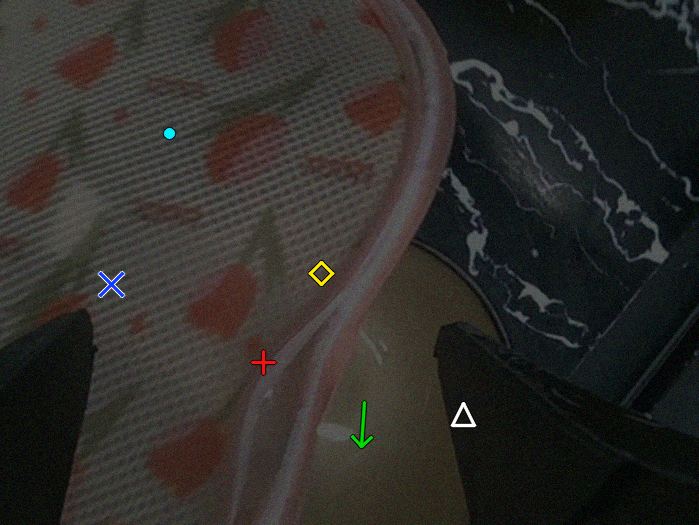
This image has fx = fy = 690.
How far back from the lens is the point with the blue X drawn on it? Somewhere near 0.202 m.
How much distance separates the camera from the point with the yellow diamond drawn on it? 0.207 m, roughly.
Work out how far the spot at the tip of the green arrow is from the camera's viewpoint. 0.297 m from the camera.
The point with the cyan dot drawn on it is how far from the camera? That's 0.220 m.
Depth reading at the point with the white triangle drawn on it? Roughly 0.140 m.
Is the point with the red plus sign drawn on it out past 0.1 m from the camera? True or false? true
